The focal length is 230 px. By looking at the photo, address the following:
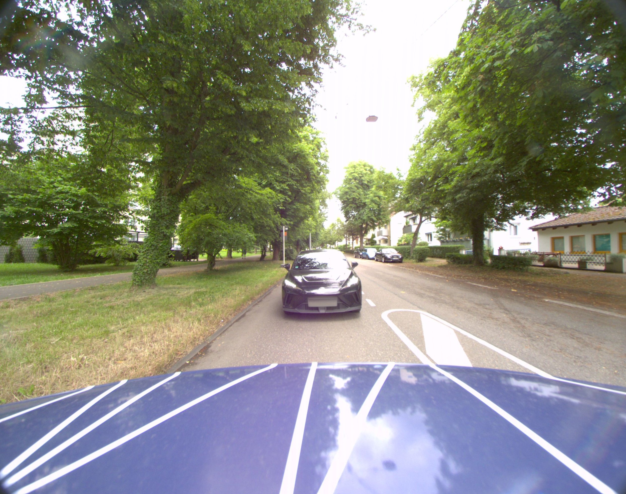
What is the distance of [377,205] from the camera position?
1378 inches

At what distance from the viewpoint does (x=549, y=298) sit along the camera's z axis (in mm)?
6843

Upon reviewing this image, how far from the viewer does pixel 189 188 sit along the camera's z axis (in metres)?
6.70

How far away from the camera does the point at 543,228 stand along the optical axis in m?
16.4

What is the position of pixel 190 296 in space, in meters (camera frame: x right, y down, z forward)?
(-3.69, 1.50, 6.94)

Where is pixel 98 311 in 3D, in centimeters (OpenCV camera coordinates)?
(-483, 146, 519)

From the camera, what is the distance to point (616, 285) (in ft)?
27.6

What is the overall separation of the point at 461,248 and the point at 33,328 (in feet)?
84.6

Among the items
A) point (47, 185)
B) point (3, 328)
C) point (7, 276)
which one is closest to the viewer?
point (3, 328)

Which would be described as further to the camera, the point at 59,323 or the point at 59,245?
the point at 59,245

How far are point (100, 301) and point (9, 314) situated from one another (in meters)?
1.53

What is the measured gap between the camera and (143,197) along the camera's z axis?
492 inches

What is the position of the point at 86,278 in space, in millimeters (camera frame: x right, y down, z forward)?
(-10174, 1406, 10366)

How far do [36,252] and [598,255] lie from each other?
37.0 m

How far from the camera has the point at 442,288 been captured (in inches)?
341

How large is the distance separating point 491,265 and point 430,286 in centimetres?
610

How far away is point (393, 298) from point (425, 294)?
1234 mm

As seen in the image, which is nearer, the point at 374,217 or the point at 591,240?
the point at 591,240

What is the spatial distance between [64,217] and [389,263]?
22287 mm

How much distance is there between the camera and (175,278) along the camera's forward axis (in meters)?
11.2

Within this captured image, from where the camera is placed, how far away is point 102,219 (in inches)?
502

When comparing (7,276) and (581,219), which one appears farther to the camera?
(581,219)

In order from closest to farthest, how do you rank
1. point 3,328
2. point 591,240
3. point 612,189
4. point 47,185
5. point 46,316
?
point 3,328 → point 46,316 → point 612,189 → point 47,185 → point 591,240
